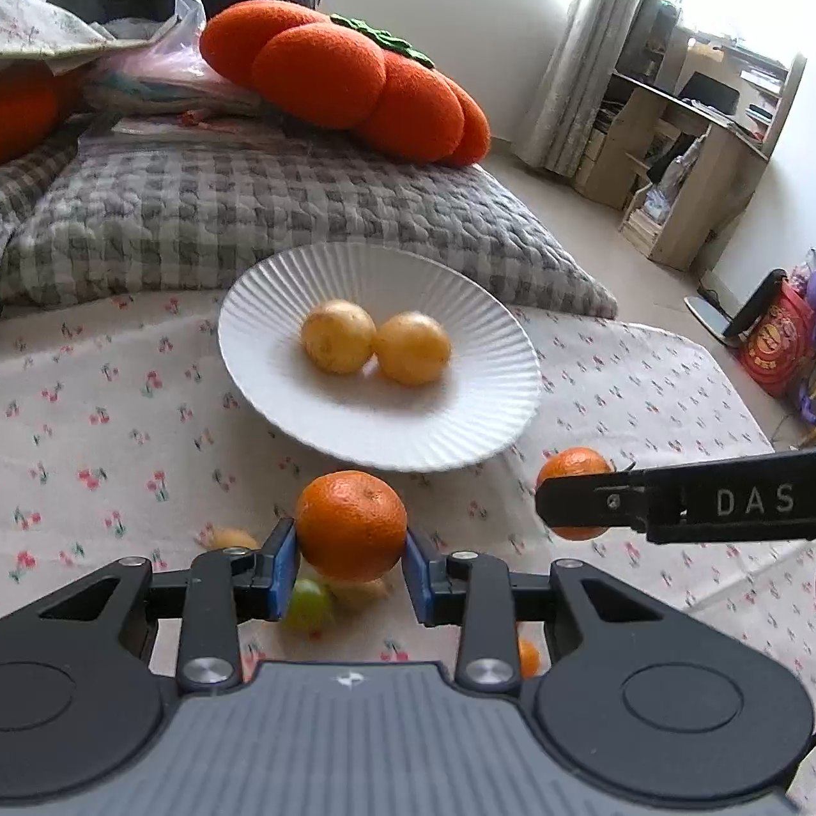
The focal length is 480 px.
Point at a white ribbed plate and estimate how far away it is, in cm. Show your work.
Pixel: (365, 419)
Endpoints: (222, 308), (535, 406)
Size in pixels = sqrt((535 - 222)**2 + (406 - 308)**2) = 328 px
Real size ~ 20.5 cm
Distance = focal length * real size / size in pixels = 480 * 20.5 / 328 = 30.0 cm
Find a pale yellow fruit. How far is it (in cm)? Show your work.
Pixel: (337, 332)
Endpoints: (310, 310), (366, 361)
Size in pixels = sqrt((366 - 310)**2 + (361 - 310)**2) = 76 px
Real size ~ 4.8 cm
Distance = focal length * real size / size in pixels = 480 * 4.8 / 76 = 30.3 cm
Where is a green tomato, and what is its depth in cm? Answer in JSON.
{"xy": [308, 612], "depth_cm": 20.4}
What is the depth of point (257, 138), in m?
0.424
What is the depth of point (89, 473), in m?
0.244
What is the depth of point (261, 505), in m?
0.254
